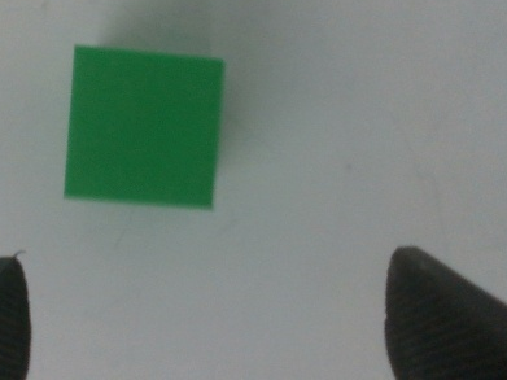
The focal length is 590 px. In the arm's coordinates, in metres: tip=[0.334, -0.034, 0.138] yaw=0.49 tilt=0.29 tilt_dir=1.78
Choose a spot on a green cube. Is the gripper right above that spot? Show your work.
Green cube: at (143, 126)
Spot straight below the gripper: (184, 213)
Gap right in the image ≈ -0.012 m
Gap up in the image ≈ 0.030 m
Image right, in the arm's axes = (cos(yaw), sin(yaw)) = (cos(0.49), sin(0.49)) = (0.882, 0.471)
Image up, in the arm's axes = (-sin(yaw), cos(yaw)) = (-0.471, 0.882)
Move = gap right * image right + gap up * image up = -0.012 * (0.882, 0.471) + 0.030 * (-0.471, 0.882) = (-0.025, 0.021) m
New position = tip + move = (0.334, -0.034) + (-0.025, 0.021) = (0.309, -0.013) m
Length of the move = sqrt((-0.025)^2 + 0.021^2) = 0.033 m
Lined up (within 0.02 m)? 0.033 >= 0.02, so no
